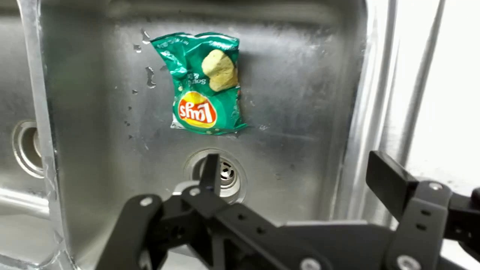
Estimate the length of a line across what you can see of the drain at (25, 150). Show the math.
Real size: about 11.0 cm
Edge pixels: (22, 121), (29, 174)
Size in the image = sqrt((29 - 22)^2 + (174 - 121)^2) = 53 px
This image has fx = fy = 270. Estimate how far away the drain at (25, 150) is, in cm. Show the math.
Depth = focal length * real size / size in the image = 270 * 11.0 / 53 = 56.0 cm
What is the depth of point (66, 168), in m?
0.388
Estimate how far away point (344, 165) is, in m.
0.264
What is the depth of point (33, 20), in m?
0.318
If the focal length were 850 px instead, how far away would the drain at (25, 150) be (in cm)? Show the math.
Depth = focal length * real size / size in the image = 850 * 11.0 / 53 = 176.4 cm
